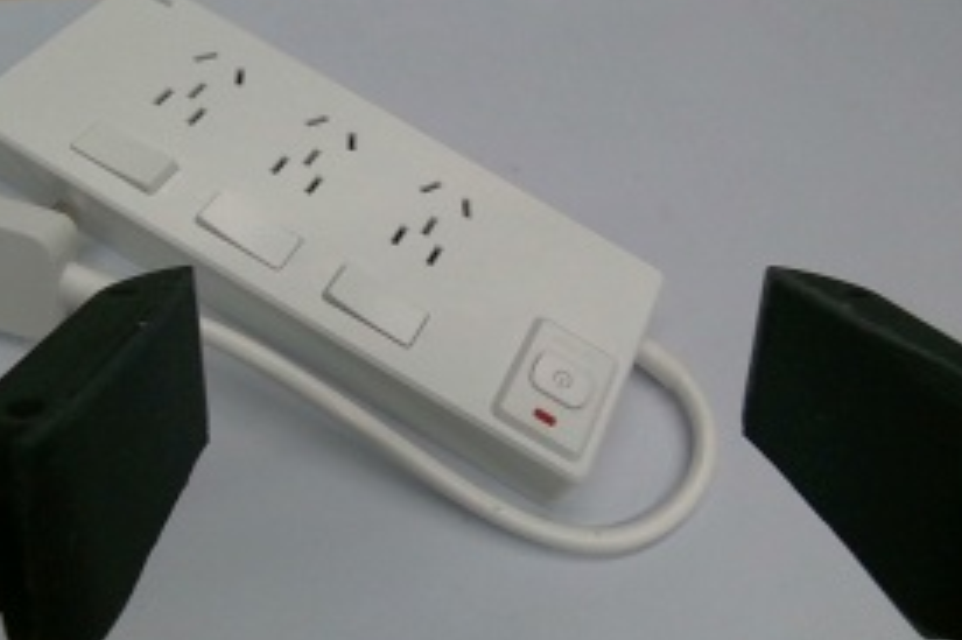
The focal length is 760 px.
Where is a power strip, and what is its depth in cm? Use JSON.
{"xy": [372, 253], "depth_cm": 23.2}
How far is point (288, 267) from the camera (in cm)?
22.3
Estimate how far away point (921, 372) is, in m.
0.077
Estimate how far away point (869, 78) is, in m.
0.386
